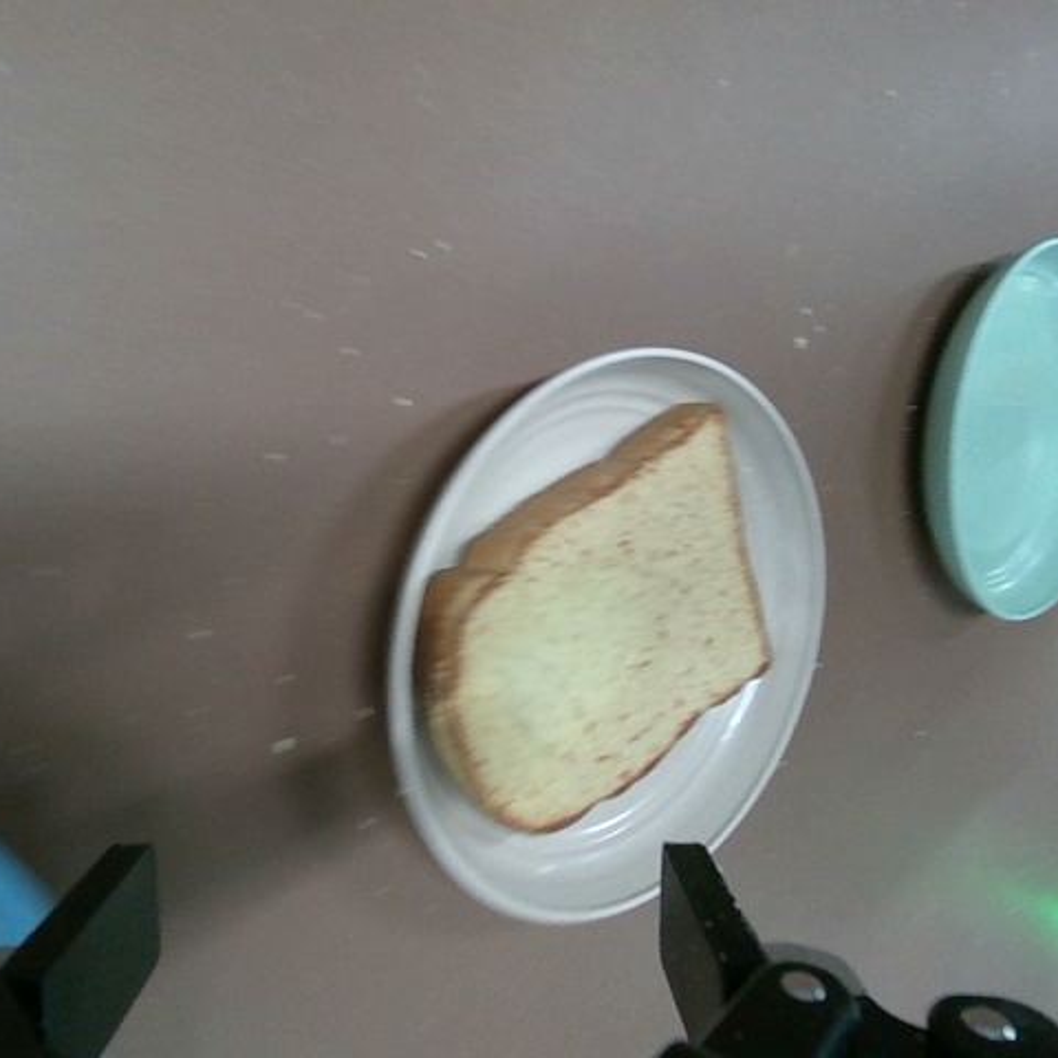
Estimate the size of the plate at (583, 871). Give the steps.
Actual span ≈ 20.0 cm
Edges: (512, 912), (698, 356)
Apparent span = √((698 − 512)² + (912 − 356)²) = 586 px
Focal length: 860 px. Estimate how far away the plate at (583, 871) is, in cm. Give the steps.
Depth = focal length × actual span ÷ apparent span = 860 × 20.0 ÷ 586 = 29.4 cm
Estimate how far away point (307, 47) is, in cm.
22.9
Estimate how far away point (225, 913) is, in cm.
25.0
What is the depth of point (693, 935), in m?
0.12
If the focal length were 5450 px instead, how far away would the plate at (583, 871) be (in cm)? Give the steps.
Depth = focal length × actual span ÷ apparent span = 5450 × 20.0 ÷ 586 = 186.0 cm
